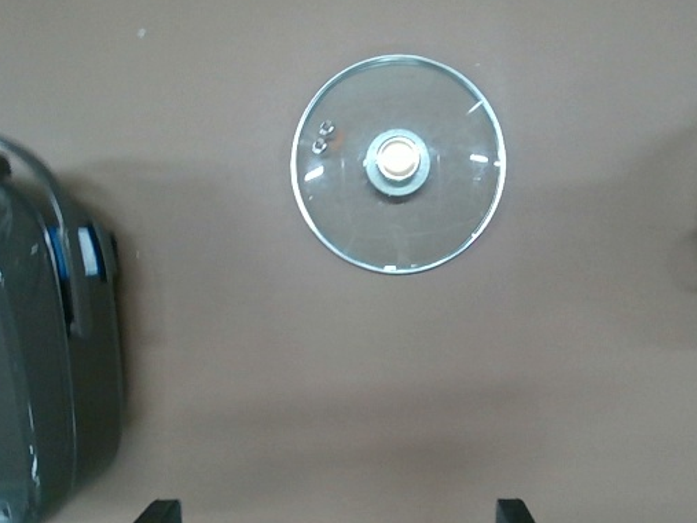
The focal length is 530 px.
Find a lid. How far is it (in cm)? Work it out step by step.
Location: (399, 156)
Opposite edges: (398, 55), (398, 273)
Apparent size = 273 - 55 = 218 px
Actual size ≈ 24.1 cm
Depth = focal length * actual size / apparent size = 530 * 24.1 / 218 = 58.6 cm
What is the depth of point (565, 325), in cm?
61.8
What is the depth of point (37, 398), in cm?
44.3
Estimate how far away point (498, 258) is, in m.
0.611
